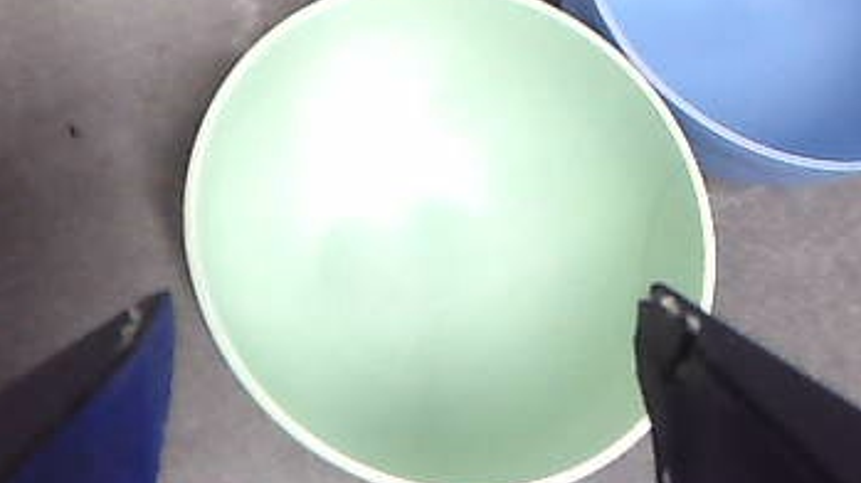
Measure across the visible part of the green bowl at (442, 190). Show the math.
True size ≈ 14.9 cm
Edges: (331, 462), (557, 10)
Apparent size = √((557 - 331)² + (462 - 10)²) = 505 px
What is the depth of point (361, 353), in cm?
34.4
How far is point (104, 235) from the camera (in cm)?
37.0
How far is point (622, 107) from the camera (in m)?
0.34
